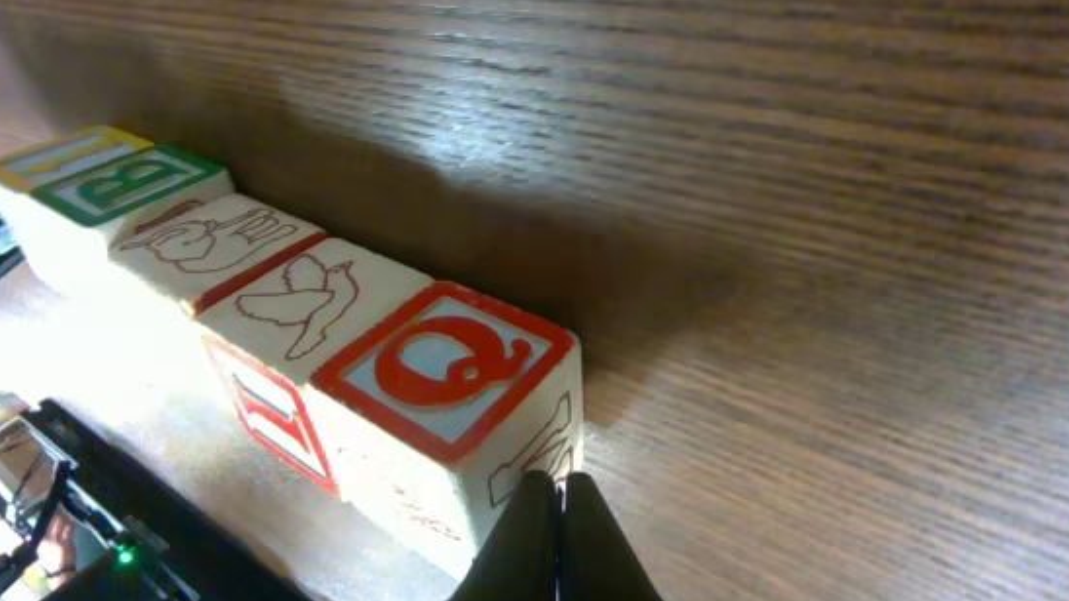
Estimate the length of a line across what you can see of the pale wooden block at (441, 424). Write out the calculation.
Physical size ~ 4.4 cm
Edges: (356, 503), (550, 324)
Size in pixels = sqrt((550 - 356)**2 + (503 - 324)**2) = 264 px
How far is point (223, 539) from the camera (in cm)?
37.0
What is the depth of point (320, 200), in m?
0.126
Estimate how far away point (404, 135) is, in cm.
10.2
